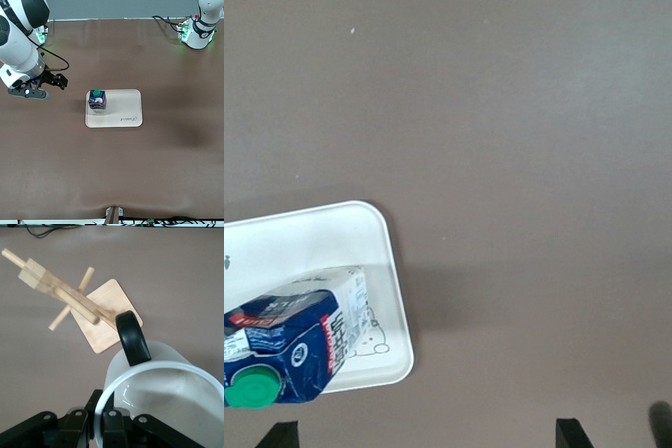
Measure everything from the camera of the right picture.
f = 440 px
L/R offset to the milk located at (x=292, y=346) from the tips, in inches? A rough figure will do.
left: 4 in
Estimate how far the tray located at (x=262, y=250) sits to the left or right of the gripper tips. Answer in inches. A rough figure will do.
left: 8 in
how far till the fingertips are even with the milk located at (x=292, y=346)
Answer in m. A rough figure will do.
0.15 m
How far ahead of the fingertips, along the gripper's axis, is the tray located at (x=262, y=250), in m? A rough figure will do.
0.33 m
